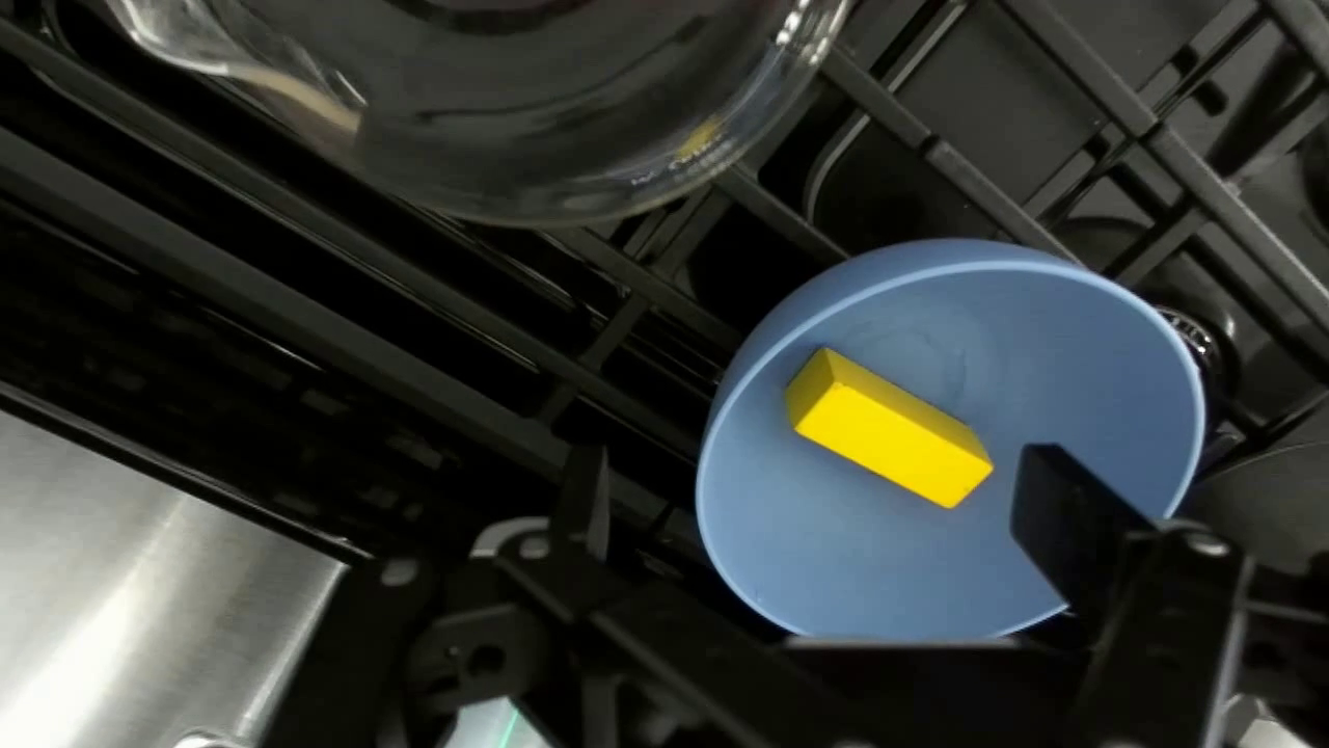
(1) Estimate the yellow block located at (888, 429)'s real width, not how big it looks in the image. Measure in metres. Round it. Just the number.
Solution: 0.04
(2) Give an estimate of the overall length of the yellow block located at (888, 429). Measure in metres. Round it. Just the number.
Solution: 0.09
(3) what depth is the yellow block located at (888, 429) at
Measure in metres. Round it. Just the number.
Solution: 0.30
(4) For the log: distance between the yellow block located at (888, 429) and the blue bowl located at (1080, 343)? Measure in metres. Round it. Just the number.
Solution: 0.07
